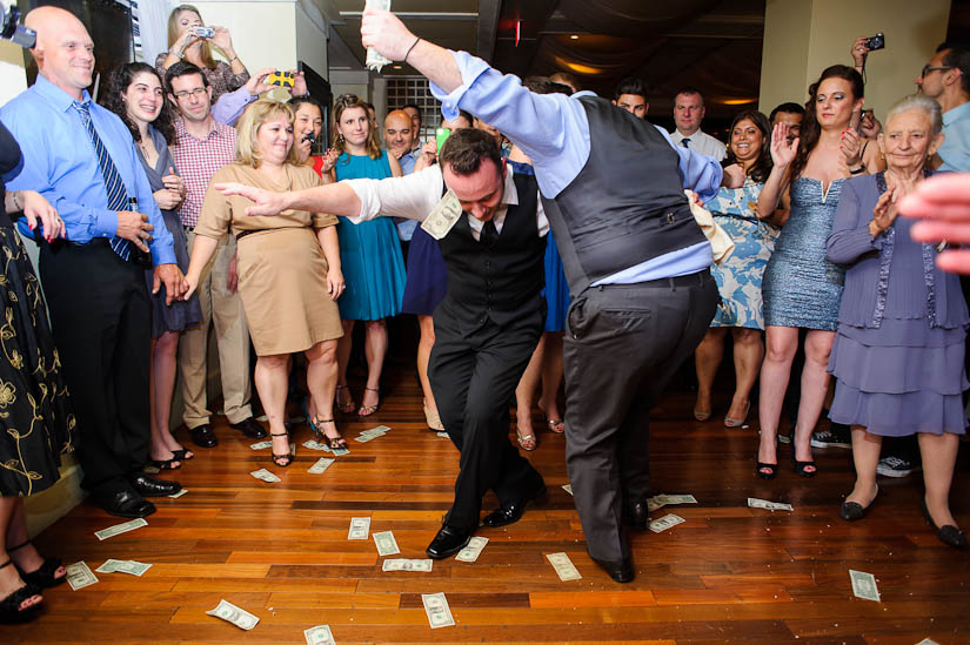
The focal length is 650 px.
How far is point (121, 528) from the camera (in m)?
2.451
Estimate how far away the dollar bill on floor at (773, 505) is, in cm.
266.6
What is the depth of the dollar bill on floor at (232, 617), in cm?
193.9
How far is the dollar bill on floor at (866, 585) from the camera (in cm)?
210.5
